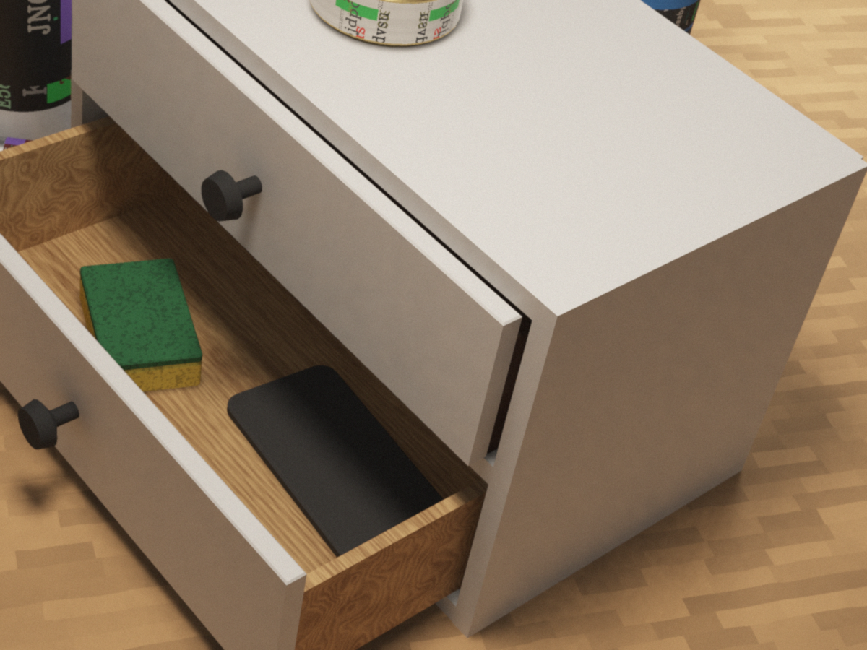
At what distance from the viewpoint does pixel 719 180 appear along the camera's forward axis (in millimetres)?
837

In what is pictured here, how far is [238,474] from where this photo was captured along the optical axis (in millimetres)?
942

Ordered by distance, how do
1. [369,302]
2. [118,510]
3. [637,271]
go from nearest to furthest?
[637,271] < [369,302] < [118,510]

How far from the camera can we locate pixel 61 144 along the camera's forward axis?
1.02 metres

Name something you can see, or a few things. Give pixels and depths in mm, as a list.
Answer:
- phone (331, 456): 952 mm

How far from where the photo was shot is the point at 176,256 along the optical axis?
3.516 feet

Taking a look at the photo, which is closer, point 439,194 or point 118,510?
point 439,194

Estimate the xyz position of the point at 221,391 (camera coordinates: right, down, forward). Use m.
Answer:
(-0.128, 0.040, 0.988)

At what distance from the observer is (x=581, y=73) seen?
0.89 m

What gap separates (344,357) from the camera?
3.367 feet

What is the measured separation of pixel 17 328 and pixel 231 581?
8.23 inches

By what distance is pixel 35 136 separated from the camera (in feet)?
3.73

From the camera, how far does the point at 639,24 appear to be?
939mm

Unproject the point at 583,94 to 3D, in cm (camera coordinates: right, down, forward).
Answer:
(8.1, -12.4, 87.7)

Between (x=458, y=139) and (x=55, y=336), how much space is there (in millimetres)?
243

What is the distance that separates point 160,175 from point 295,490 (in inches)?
10.90

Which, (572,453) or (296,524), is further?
(296,524)

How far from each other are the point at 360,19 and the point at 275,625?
1.047 feet
